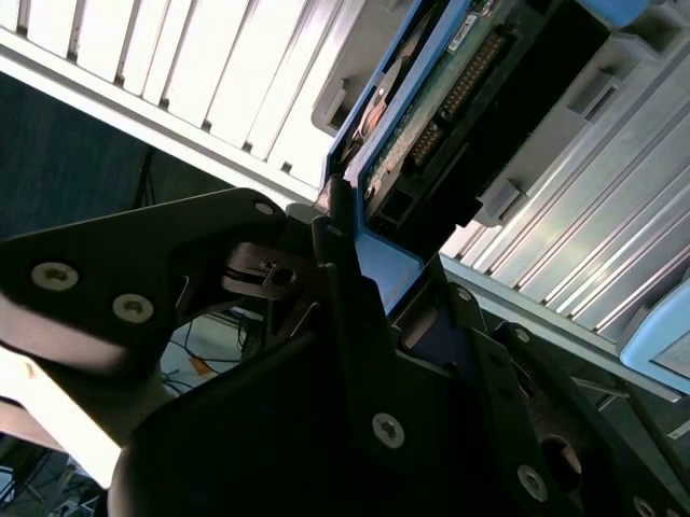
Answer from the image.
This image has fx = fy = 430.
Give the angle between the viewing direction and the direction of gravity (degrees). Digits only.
32
